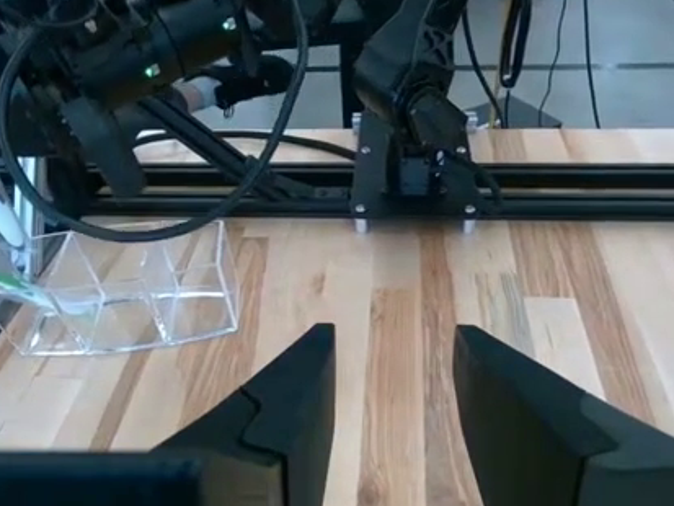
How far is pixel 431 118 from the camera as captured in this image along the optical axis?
460 millimetres

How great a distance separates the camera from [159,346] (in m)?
0.438

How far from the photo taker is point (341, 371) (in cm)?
41.0

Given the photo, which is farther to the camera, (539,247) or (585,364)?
(539,247)

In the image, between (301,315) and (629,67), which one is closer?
(301,315)

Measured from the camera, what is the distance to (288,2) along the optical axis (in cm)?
33.8

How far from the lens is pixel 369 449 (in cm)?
36.0

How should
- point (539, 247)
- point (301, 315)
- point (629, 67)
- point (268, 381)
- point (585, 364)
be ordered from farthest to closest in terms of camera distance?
point (629, 67)
point (539, 247)
point (301, 315)
point (585, 364)
point (268, 381)

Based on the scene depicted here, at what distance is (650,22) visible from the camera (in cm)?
312.7

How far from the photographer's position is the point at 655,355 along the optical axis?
15.78 inches

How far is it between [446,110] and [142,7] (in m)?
0.263

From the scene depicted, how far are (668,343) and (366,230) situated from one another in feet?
0.906

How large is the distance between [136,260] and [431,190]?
297mm

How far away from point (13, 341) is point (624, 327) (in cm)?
50.5

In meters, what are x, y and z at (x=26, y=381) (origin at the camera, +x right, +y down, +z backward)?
(-0.246, 0.102, -0.421)

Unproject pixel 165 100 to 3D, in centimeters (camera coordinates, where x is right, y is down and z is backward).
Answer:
(-15.7, -14.0, -48.9)

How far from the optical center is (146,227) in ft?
1.825

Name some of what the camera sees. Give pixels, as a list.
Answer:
- clear holder (124, 292)
